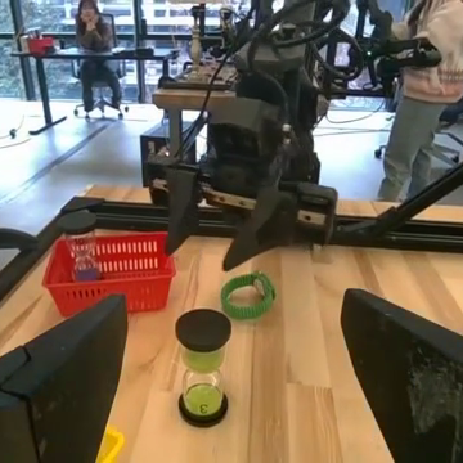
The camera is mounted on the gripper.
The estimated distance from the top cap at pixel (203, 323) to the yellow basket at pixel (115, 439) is 4.3 inches.
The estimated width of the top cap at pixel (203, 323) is 1.7 inches.
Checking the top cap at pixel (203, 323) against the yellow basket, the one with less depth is the yellow basket.
